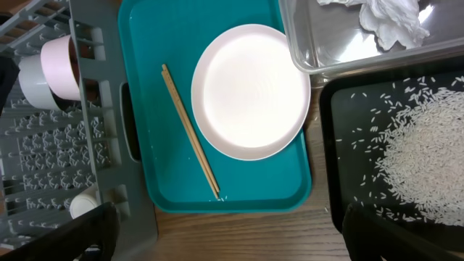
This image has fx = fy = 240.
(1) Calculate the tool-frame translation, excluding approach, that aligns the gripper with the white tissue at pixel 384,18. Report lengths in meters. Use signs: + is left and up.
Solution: [-0.155, 0.076]
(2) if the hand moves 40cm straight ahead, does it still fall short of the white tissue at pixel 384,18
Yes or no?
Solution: No.
